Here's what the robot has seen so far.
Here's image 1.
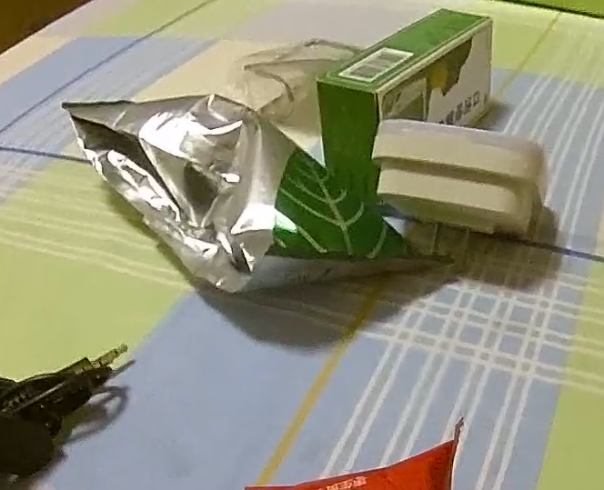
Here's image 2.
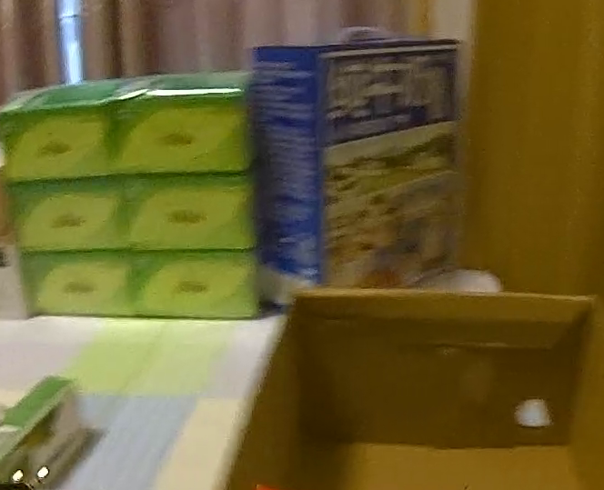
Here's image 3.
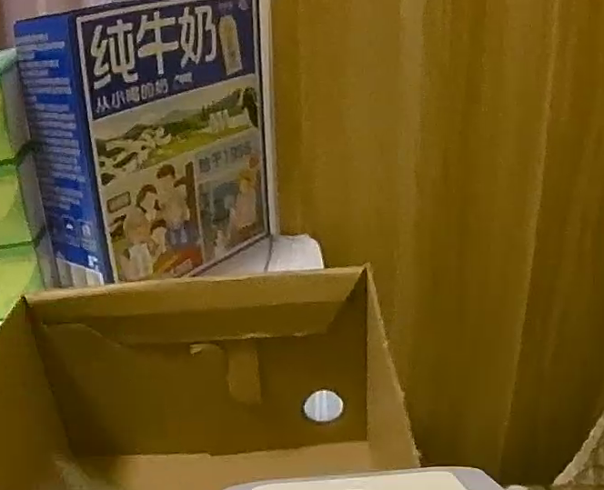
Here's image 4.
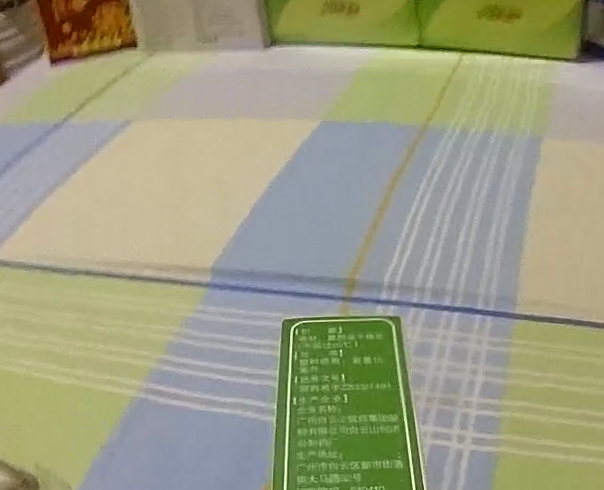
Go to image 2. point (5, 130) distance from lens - 65 centimetres.
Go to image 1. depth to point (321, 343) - 23 centimetres.
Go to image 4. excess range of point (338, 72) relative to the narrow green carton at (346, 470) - 40 centimetres.
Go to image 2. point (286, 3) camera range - 147 centimetres.
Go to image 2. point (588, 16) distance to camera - 69 centimetres.
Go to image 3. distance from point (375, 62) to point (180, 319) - 40 centimetres.
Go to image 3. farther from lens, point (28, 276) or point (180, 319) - Point (28, 276).
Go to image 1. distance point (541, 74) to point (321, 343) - 26 centimetres.
